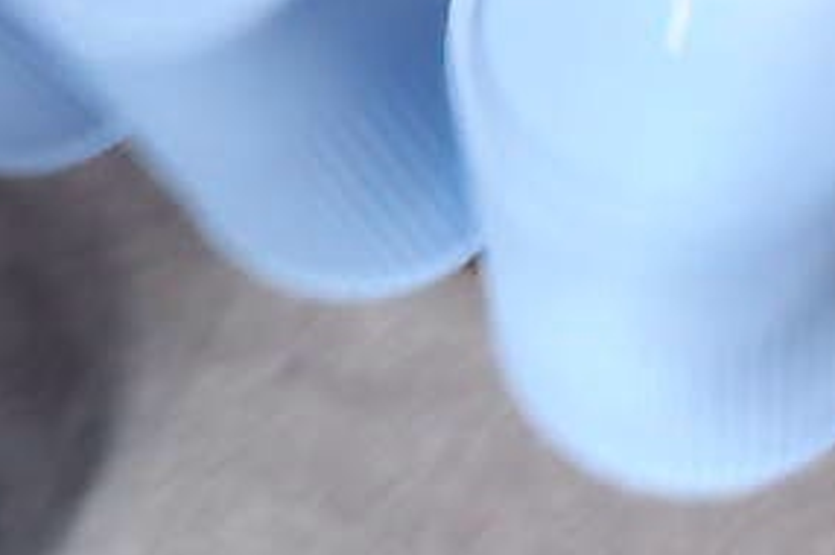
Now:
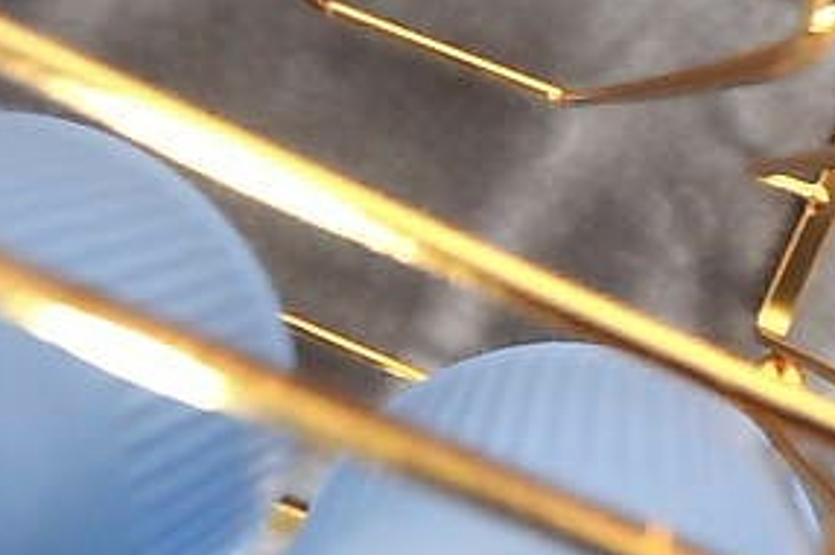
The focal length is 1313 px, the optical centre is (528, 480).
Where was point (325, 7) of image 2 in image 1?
out of view
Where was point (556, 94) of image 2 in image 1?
out of view
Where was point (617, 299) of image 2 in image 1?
out of view
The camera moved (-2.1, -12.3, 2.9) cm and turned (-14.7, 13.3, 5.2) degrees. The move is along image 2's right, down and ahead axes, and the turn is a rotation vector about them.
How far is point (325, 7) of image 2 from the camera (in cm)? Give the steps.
Same point in image 1: out of view, so can't triangulate
Depth by eye: about 22.4 cm
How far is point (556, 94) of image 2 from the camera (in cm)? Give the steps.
Same point in image 1: out of view, so can't triangulate
Depth by eye: about 22.8 cm
